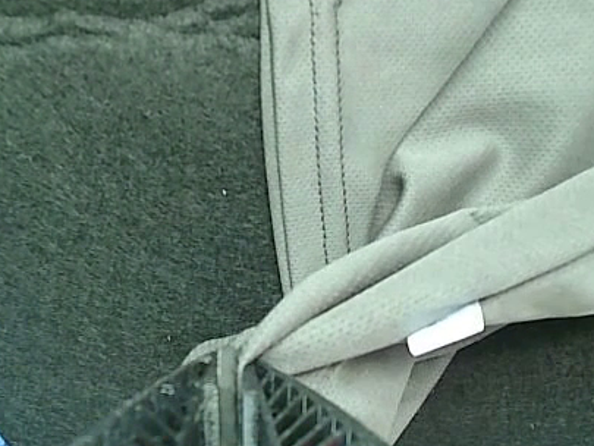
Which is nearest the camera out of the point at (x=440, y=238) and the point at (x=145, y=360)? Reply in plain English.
In the comparison between the point at (x=440, y=238) and the point at (x=145, y=360), the closer to the camera is the point at (x=440, y=238).
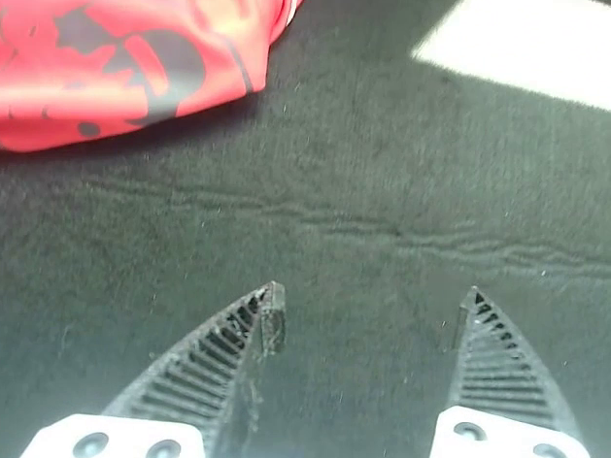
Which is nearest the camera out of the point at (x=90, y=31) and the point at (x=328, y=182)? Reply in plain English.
In the comparison between the point at (x=90, y=31) and the point at (x=328, y=182), the closer to the camera is the point at (x=90, y=31).
